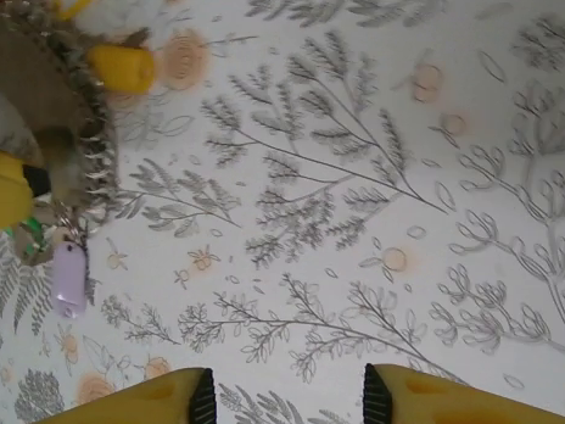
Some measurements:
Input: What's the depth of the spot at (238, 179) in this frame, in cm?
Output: 22.0 centimetres
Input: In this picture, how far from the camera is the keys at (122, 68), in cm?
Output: 24.6 centimetres
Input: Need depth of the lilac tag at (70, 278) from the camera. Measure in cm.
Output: 27.9 centimetres
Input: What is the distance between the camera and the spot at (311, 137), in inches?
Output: 7.8 inches
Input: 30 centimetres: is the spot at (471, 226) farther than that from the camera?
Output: no
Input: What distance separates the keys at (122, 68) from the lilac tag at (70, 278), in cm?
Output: 12.6 centimetres
